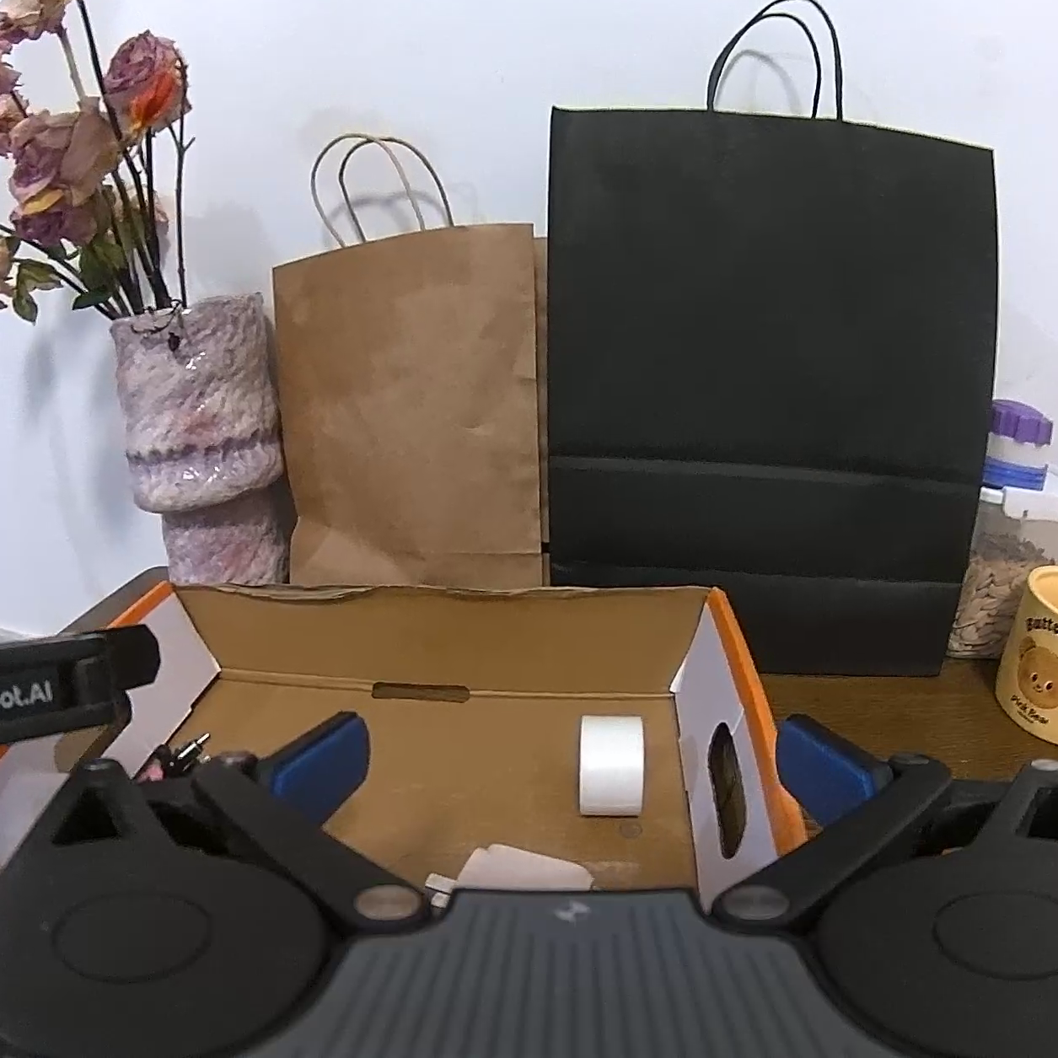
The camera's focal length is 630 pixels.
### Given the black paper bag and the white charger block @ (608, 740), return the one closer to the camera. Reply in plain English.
The white charger block is closest.

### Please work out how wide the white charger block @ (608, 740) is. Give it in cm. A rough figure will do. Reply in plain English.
Looks like 3 cm.

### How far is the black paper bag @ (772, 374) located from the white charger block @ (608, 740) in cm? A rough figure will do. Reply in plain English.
Looks like 21 cm.

